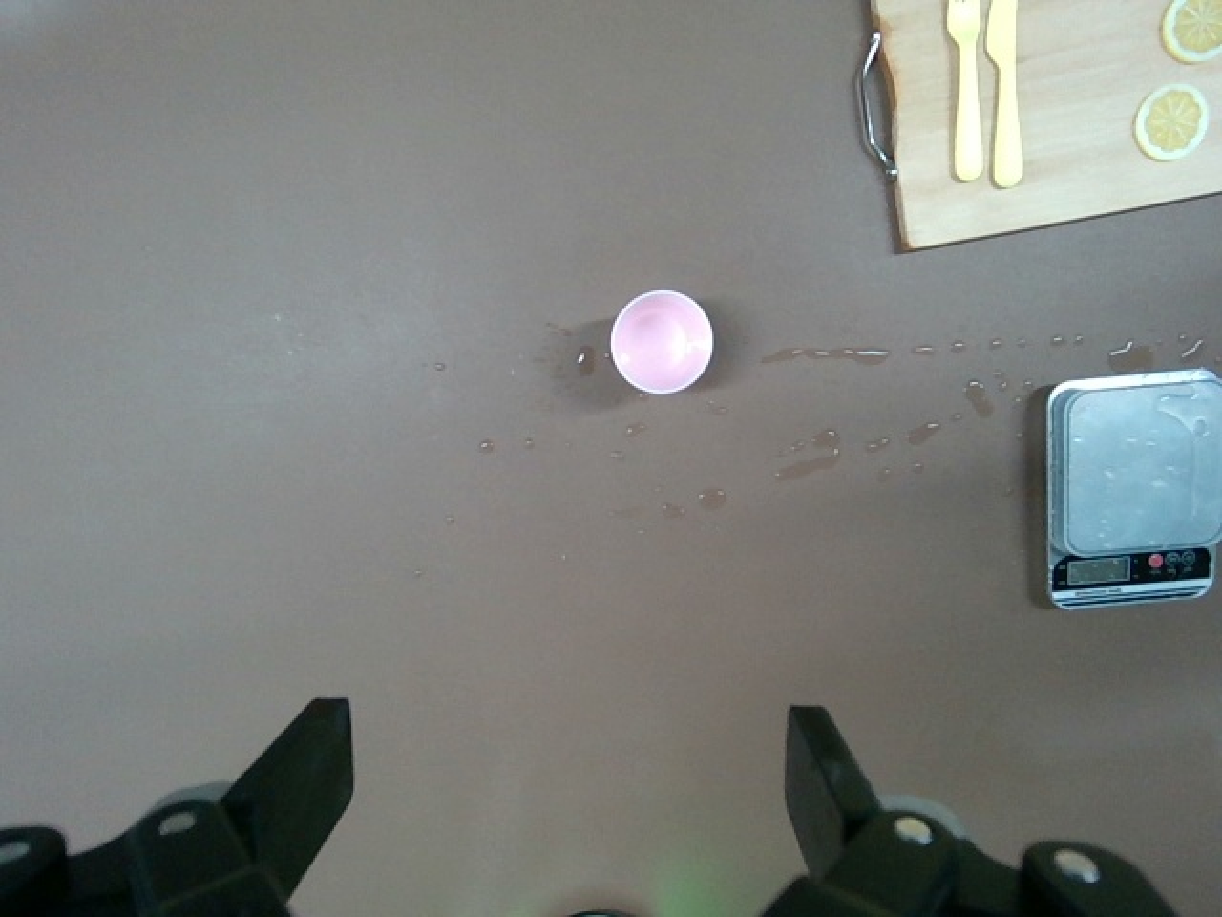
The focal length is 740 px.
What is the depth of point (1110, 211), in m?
0.612
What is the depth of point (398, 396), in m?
0.647
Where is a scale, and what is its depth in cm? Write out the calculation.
Pixel: (1135, 440)
Edge pixels: (1134, 375), (1134, 602)
Size in pixels = 602 - 375 = 227 px
Actual size: about 20.4 cm
Depth = focal length * actual size / size in pixels = 740 * 20.4 / 227 = 66.5 cm
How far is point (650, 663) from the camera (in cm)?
68.5
